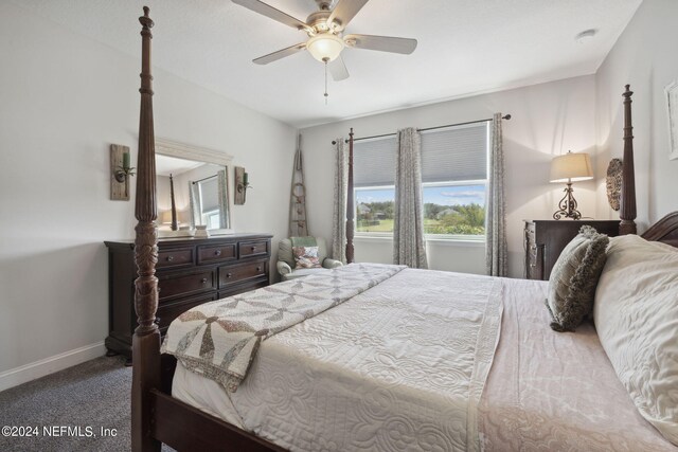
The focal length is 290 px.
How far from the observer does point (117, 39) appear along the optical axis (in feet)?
8.02

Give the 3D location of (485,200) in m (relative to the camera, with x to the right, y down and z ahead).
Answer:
(1.80, -0.31, 3.54)

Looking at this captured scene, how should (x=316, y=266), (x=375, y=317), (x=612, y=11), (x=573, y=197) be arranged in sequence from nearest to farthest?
(x=375, y=317) → (x=612, y=11) → (x=573, y=197) → (x=316, y=266)

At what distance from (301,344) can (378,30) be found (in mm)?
2443

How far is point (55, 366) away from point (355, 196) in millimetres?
3641

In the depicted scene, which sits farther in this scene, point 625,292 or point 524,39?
point 524,39

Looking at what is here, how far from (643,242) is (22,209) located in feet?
12.0

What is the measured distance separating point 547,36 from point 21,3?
13.1ft

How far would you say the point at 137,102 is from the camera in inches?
106

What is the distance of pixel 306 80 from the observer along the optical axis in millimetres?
3150

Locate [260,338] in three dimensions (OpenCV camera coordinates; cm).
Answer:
(-29, 41, 105)

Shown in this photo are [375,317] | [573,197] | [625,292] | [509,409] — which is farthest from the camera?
[573,197]

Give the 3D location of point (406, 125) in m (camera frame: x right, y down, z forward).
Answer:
(0.92, -1.37, 3.93)

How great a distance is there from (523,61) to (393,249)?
8.01 ft

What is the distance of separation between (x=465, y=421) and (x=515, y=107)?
3651 mm

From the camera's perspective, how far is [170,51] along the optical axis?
259cm

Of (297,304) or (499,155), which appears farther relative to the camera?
(499,155)

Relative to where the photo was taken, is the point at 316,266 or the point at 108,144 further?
the point at 316,266

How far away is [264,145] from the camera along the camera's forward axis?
4.17m

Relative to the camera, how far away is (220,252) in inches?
116

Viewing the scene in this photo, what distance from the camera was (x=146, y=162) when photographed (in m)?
1.22

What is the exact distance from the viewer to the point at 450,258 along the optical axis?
370 cm

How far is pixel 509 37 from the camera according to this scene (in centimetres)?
241
